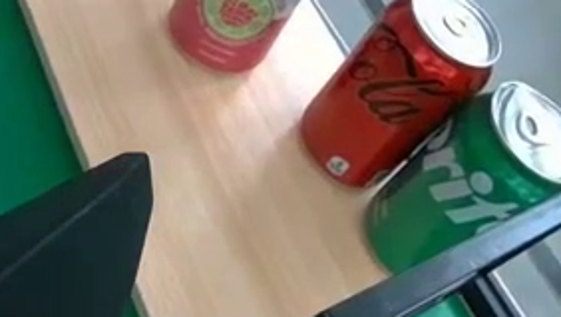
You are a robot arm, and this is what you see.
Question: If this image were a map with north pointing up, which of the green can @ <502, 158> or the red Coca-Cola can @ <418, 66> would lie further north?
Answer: The red Coca-Cola can.

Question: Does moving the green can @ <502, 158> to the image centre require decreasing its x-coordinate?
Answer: Yes.

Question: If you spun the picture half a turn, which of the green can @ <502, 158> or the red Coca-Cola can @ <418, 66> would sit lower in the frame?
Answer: The red Coca-Cola can.

